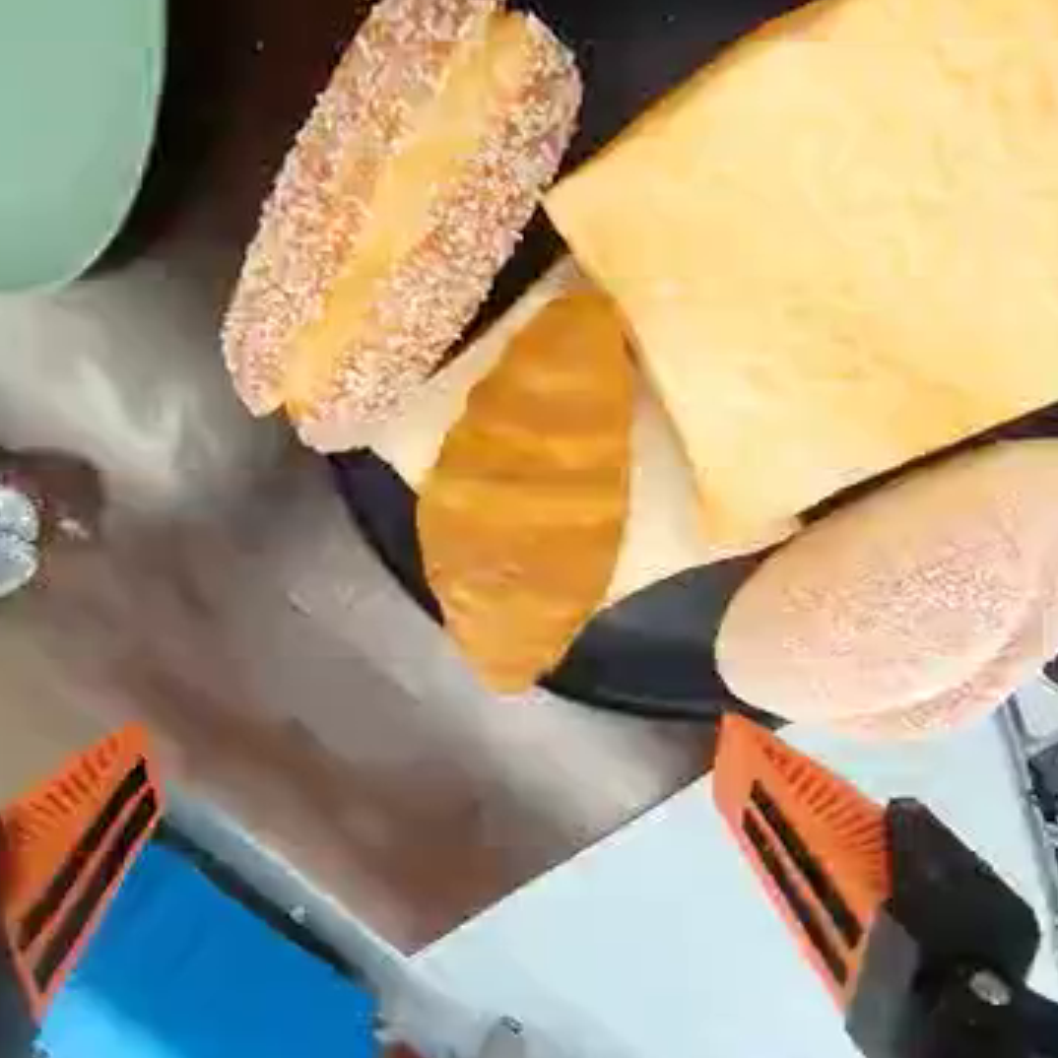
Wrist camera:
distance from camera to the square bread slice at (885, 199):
15.2 cm
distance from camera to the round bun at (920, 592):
17.3 cm
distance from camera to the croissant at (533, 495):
20.1 cm
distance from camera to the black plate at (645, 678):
27.8 cm
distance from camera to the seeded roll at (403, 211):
17.3 cm
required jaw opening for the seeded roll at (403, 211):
5.8 cm
